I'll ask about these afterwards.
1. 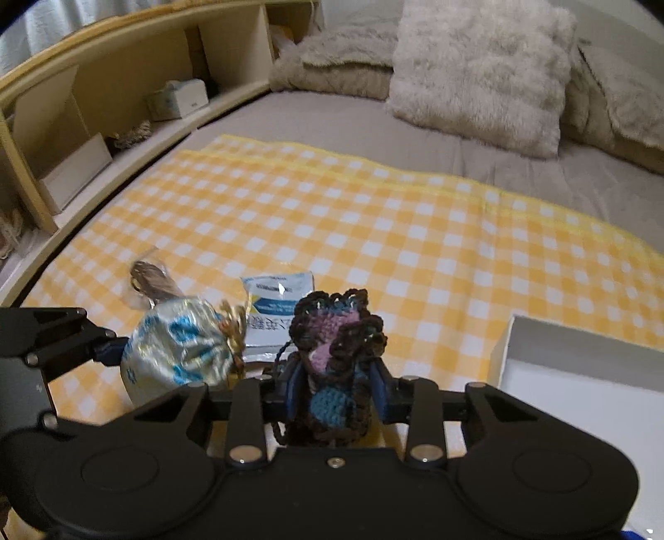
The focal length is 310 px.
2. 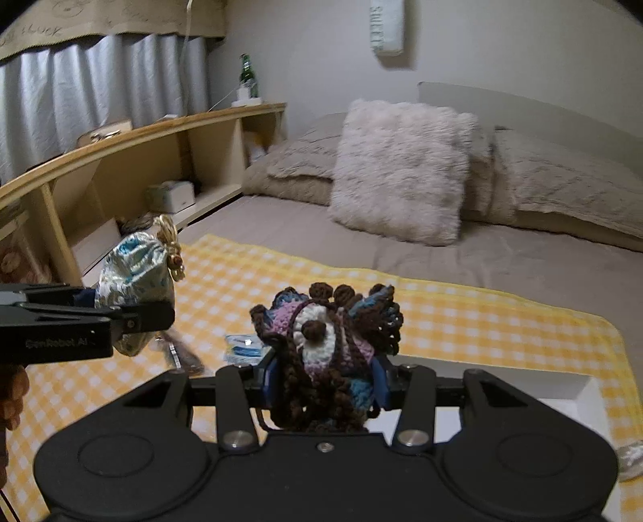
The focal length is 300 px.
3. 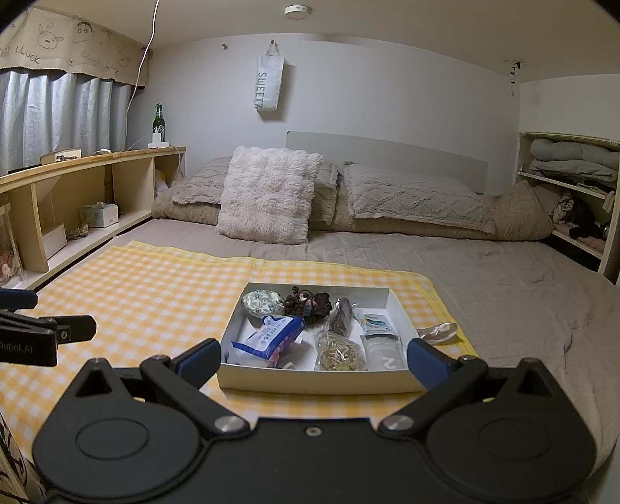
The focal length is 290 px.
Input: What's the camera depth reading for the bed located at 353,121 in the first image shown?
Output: 54.5 centimeters.
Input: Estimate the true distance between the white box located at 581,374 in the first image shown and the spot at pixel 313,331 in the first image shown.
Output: 22.1 centimeters.
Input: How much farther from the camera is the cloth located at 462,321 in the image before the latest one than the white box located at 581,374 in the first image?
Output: 26.6 centimeters.
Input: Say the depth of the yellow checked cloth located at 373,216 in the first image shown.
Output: 34.5 centimeters.
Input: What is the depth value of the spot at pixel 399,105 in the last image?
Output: 129.8 centimeters.
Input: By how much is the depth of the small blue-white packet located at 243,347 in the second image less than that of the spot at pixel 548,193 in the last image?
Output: 79.1 centimeters.
